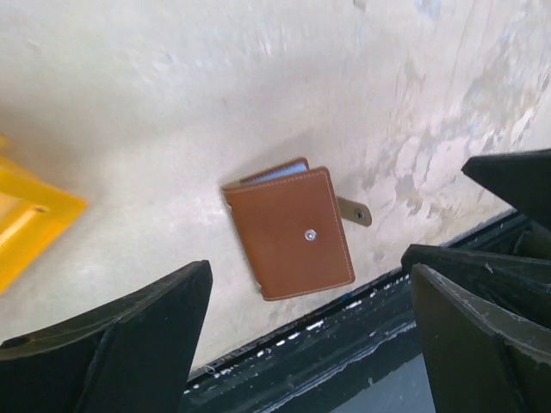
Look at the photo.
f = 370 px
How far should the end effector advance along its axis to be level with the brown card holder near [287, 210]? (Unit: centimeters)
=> Close to 10.6 centimeters.
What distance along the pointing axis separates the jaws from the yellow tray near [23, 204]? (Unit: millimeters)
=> It's 48 millimeters.
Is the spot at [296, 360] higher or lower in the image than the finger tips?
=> The spot at [296, 360] is lower in the image.
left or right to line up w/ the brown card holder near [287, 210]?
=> My answer: left.
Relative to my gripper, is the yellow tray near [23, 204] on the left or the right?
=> left
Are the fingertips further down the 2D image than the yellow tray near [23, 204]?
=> Yes.
